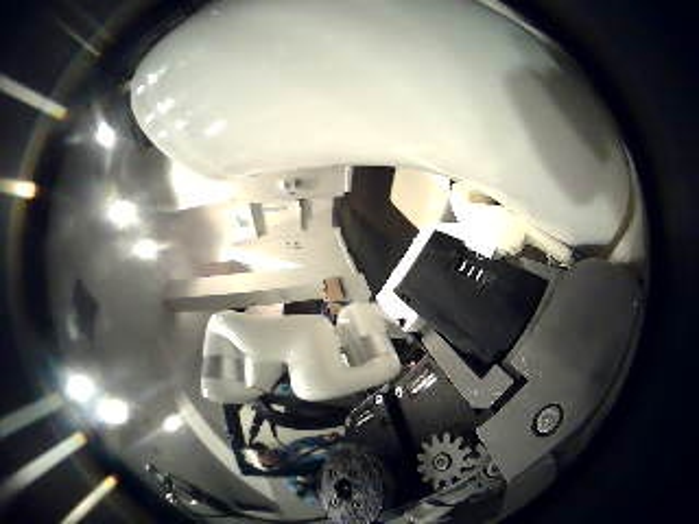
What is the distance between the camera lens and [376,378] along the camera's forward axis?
0.231 metres

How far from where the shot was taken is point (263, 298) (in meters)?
2.672

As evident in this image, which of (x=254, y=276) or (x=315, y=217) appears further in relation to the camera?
(x=315, y=217)

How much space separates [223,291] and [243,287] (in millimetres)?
384

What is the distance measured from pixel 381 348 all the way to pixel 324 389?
0.394 feet

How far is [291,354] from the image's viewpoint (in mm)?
230

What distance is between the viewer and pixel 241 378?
0.216 metres

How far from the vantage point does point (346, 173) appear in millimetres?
2988

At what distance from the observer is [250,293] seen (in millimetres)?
2534

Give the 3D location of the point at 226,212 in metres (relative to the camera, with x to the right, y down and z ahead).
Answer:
(-2.427, -0.928, 2.792)

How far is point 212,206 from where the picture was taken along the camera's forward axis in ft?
8.567

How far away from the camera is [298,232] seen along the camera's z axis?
152.03 inches

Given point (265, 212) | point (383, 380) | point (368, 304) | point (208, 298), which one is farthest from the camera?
point (265, 212)

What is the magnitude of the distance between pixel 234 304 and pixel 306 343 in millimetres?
3187

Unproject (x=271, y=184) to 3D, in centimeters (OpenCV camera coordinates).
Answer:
(-135.9, -135.3, 268.5)

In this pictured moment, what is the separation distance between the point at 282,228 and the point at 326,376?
12.752 ft

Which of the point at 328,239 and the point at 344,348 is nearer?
the point at 344,348

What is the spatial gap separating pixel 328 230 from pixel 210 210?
268.3 centimetres

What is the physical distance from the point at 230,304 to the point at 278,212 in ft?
6.977

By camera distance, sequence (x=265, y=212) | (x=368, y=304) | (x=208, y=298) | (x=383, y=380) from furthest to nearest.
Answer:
(x=265, y=212) → (x=208, y=298) → (x=368, y=304) → (x=383, y=380)

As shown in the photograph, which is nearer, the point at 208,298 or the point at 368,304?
the point at 368,304

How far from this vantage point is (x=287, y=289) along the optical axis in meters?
2.676

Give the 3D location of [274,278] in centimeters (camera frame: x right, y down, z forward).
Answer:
(-127.4, 34.1, 274.4)
